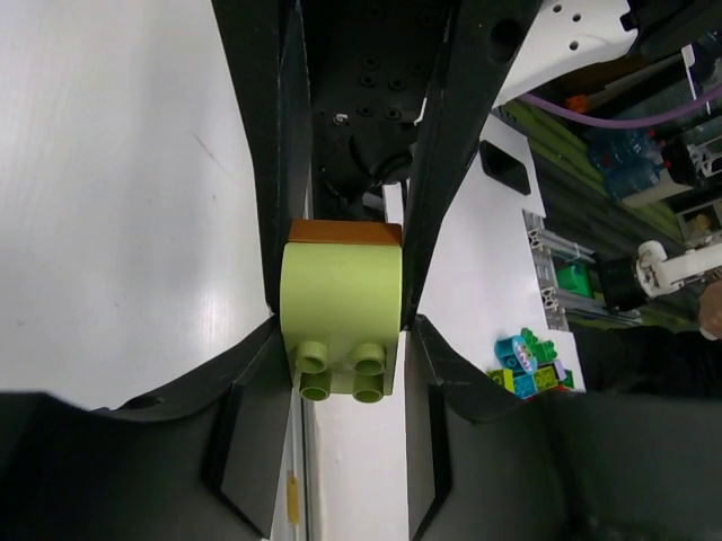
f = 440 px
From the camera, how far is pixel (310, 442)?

41.7 cm

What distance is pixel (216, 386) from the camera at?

8.5 cm

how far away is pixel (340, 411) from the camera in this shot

44.8 cm

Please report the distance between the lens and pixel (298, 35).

11.5 cm

